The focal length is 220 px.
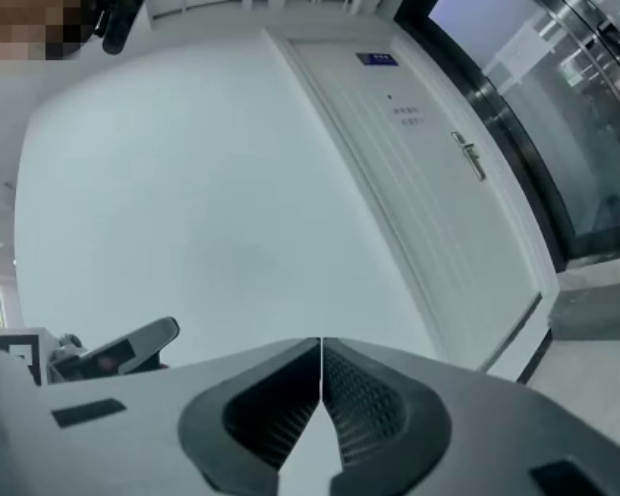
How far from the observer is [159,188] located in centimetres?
67.0

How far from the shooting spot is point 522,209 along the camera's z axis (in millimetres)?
1054

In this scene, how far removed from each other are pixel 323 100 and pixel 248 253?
29.69 inches

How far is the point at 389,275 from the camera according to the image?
30.71 inches

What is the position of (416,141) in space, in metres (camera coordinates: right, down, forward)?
(0.549, -0.539, 0.978)

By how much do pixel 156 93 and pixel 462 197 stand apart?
1550mm

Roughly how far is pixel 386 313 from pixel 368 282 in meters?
0.13

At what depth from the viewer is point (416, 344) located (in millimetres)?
749

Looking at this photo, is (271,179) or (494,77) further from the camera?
(494,77)

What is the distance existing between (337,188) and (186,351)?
2.432 feet

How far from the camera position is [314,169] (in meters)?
0.80

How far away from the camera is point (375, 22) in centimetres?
119.6

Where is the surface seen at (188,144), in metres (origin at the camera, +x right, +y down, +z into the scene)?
(-0.462, -0.375, 0.722)

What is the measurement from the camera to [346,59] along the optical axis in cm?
102.1

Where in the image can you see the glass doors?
(591,91)

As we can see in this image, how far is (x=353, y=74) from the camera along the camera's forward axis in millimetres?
1001

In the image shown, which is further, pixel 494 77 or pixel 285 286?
pixel 494 77

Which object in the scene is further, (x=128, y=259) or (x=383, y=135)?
(x=383, y=135)
